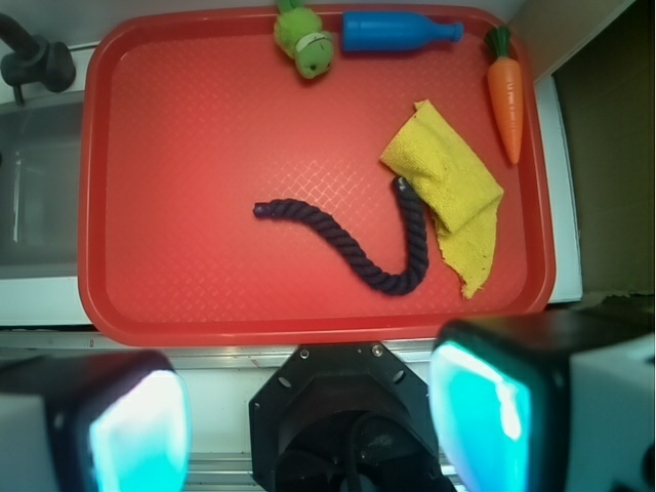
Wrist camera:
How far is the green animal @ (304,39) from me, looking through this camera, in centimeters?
approximately 27.5 cm
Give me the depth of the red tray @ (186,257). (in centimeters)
approximately 28.9 cm
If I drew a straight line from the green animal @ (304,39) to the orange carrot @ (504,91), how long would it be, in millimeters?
approximately 177 mm
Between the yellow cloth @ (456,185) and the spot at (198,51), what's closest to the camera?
the yellow cloth @ (456,185)
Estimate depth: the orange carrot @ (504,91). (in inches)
approximately 11.0 in
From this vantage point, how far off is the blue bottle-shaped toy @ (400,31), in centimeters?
approximately 28.1 cm
